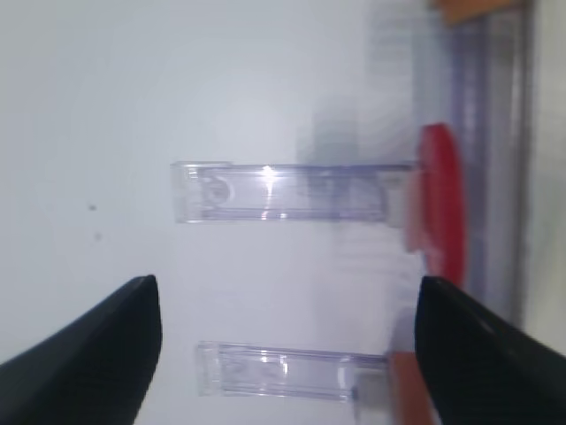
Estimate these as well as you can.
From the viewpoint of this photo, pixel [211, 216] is 280 millimeters away.
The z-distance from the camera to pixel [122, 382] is 98 millimeters.
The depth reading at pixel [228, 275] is 288 millimeters.
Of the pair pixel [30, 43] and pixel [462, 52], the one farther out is pixel [30, 43].
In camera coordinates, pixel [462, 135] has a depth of 243 millimeters.
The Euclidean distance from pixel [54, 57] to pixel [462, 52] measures 242 millimeters.
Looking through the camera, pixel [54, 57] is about 272 millimeters away.
